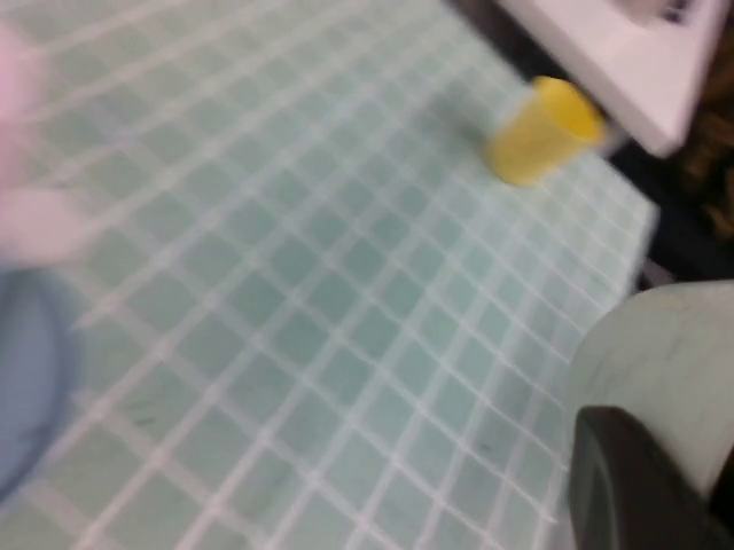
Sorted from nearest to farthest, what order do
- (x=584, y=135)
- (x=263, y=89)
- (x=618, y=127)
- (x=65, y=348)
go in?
(x=65, y=348) → (x=263, y=89) → (x=584, y=135) → (x=618, y=127)

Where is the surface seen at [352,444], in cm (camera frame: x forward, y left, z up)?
(42.7, 1.1, -10.0)

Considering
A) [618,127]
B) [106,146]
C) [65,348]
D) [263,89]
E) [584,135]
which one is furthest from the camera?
[618,127]

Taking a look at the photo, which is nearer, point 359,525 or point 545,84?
point 359,525

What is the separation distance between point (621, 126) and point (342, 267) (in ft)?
2.179

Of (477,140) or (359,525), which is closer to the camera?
(359,525)

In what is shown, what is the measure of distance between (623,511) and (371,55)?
0.629 m

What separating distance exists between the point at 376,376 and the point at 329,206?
0.457ft

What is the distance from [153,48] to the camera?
51.0 cm

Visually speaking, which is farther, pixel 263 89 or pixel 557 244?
pixel 557 244

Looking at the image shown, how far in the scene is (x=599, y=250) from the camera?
708mm

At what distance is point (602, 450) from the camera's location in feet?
0.322

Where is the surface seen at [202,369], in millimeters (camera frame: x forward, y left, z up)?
(398, 95, -50)

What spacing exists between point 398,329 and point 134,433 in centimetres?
20.3

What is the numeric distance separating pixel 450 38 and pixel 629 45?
1.389 ft

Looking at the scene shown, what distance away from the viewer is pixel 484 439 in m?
0.489

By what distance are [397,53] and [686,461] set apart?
0.645 meters

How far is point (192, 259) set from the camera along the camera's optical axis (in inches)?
17.06

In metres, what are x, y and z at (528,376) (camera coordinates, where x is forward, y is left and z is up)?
(0.550, -0.124, -0.075)

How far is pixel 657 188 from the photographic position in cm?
166.1

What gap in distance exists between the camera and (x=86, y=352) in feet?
1.201

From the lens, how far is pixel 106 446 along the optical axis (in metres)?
0.347

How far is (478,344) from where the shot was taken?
53.7cm
